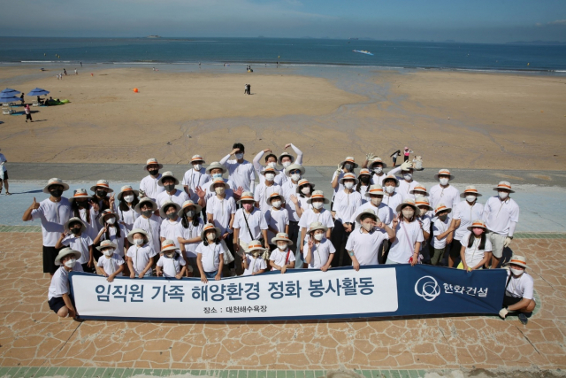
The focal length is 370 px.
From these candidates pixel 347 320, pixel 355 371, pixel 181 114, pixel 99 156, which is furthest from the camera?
pixel 181 114

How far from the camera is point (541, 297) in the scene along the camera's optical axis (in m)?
6.56

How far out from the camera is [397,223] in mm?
6012

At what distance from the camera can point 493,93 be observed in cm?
3728

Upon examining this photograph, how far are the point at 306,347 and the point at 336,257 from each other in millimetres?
2047

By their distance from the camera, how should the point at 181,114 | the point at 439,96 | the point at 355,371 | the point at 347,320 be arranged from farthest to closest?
the point at 439,96 > the point at 181,114 > the point at 347,320 > the point at 355,371

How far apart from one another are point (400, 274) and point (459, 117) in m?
24.2

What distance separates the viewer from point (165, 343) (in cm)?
541

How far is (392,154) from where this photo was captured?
16.8 meters

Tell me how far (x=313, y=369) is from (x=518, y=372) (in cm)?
272

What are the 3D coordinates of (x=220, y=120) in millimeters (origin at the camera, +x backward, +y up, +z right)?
(-23828, 4351, -3984)

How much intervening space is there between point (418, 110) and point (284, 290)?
86.2ft

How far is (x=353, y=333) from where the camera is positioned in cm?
565

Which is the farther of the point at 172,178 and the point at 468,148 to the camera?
the point at 468,148

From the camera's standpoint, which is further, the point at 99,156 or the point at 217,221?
the point at 99,156

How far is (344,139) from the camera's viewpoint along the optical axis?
20.2m

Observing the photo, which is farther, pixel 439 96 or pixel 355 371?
pixel 439 96

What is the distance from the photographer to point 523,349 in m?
5.35

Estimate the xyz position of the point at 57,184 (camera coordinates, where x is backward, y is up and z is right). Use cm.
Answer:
(-632, 7, -381)

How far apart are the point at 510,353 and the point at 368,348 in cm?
199

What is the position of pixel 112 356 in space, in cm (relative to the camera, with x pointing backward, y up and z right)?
(-517, -232, -236)

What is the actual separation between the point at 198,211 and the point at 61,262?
214 centimetres

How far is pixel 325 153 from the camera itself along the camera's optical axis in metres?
17.8
